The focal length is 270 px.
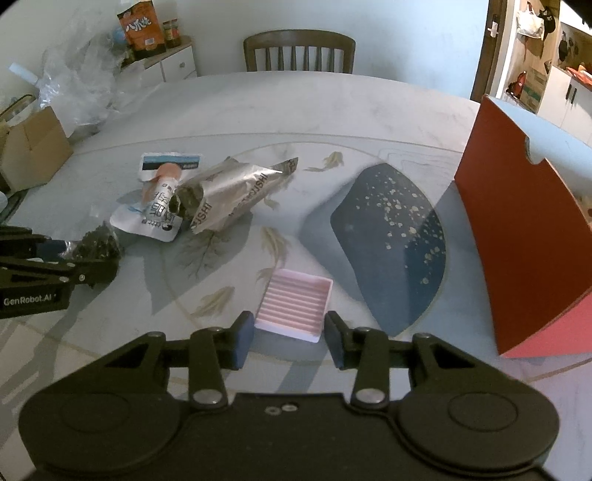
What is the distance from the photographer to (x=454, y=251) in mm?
202

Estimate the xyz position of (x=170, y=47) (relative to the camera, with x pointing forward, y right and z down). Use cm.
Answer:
(81.3, -48.7, -84.8)

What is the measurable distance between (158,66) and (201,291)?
92.9 centimetres

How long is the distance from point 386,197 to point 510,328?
6.20 inches

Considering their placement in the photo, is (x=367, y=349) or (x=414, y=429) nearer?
(x=414, y=429)

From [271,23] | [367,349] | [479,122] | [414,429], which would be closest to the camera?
[414,429]

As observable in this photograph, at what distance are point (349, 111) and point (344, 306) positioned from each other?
0.31 m

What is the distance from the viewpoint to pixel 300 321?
15.1cm

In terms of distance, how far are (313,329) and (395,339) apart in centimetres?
5.6

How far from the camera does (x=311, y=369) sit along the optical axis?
0.509ft

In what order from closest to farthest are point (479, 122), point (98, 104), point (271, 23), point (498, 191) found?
1. point (498, 191)
2. point (479, 122)
3. point (98, 104)
4. point (271, 23)

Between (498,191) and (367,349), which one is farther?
(498,191)

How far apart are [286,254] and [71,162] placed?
40.3 cm

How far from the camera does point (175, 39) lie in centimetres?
80.6

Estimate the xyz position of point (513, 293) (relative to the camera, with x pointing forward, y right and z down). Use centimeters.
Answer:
(14.0, 15.1, 2.6)

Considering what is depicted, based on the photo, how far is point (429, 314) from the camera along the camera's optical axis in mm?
170

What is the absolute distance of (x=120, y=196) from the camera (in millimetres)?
260

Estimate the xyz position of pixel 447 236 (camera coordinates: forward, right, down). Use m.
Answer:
(0.211, 0.136, -0.016)

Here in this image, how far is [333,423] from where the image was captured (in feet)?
0.16

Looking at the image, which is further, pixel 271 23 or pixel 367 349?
pixel 271 23

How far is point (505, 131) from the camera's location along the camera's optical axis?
15.2 cm

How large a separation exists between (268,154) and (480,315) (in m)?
0.26

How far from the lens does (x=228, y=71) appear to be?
1003mm
